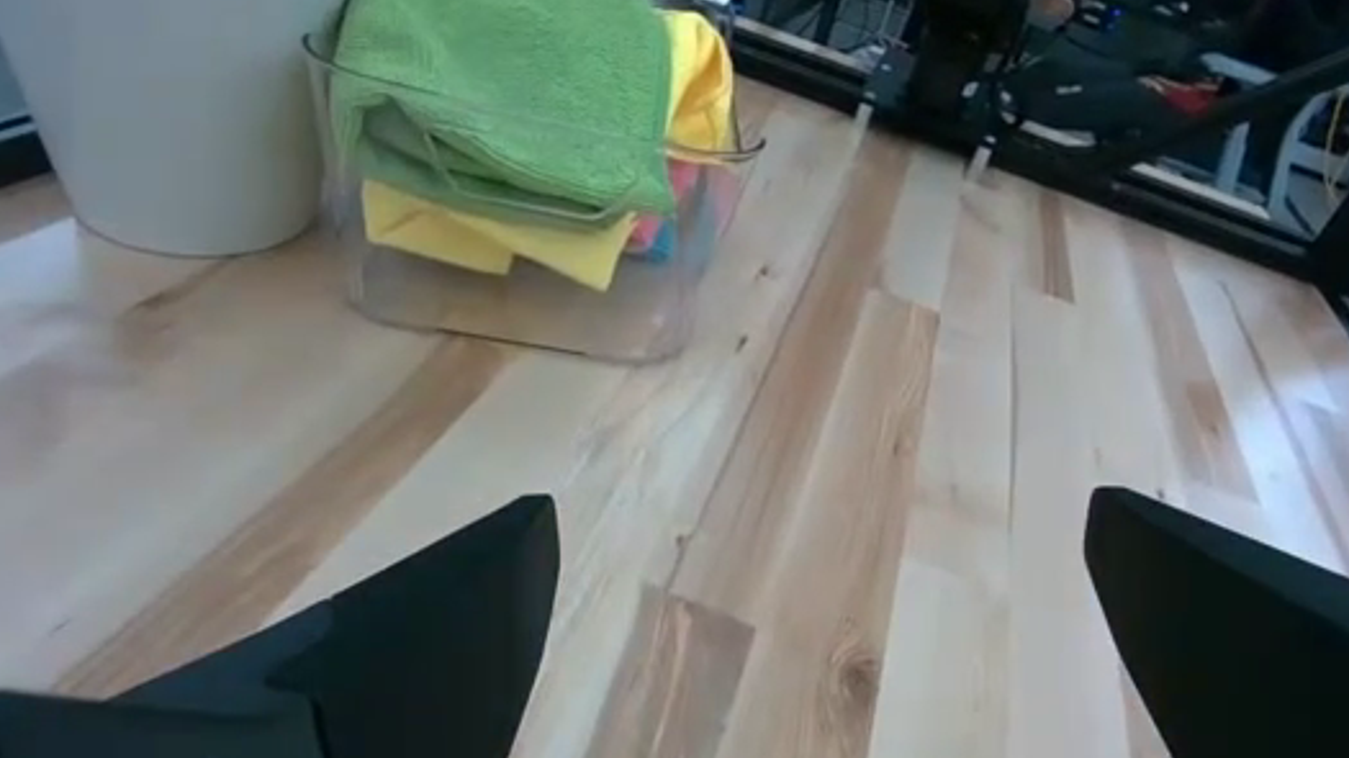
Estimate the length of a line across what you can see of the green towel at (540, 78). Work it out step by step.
True size ≈ 13.1 cm
Edges: (335, 49), (668, 97)
Apparent size = √((668 - 335)² + (97 - 49)²) = 336 px
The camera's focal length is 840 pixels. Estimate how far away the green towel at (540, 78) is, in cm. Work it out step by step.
Depth = focal length × true size / apparent size = 840 × 13.1 / 336 = 32.8 cm
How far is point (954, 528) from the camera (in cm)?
34.0
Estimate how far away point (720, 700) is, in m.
0.250
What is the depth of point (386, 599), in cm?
7.4
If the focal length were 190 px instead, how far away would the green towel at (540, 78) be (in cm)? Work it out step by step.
Depth = focal length × true size / apparent size = 190 × 13.1 / 336 = 7.4 cm
